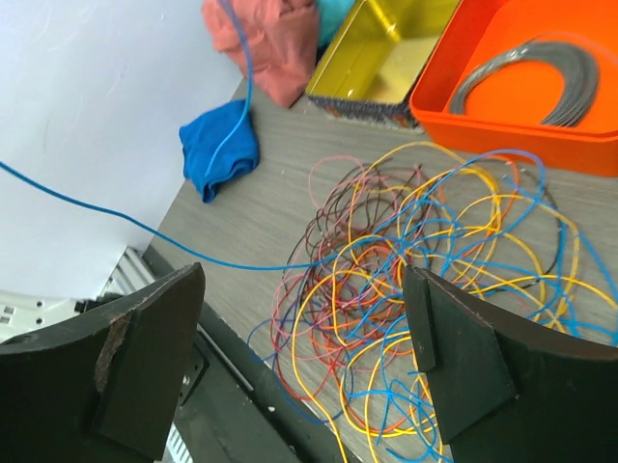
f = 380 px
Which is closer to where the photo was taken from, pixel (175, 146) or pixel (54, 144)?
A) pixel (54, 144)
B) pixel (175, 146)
A) pixel (54, 144)
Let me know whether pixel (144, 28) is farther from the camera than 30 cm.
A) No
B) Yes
B) Yes
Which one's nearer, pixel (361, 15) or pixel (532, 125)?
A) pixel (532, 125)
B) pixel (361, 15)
A) pixel (532, 125)
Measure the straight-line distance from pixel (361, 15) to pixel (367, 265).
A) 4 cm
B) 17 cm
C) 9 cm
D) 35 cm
D) 35 cm
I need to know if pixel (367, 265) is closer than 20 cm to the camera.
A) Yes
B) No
B) No
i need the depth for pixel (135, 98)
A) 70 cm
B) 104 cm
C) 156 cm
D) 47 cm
A) 70 cm
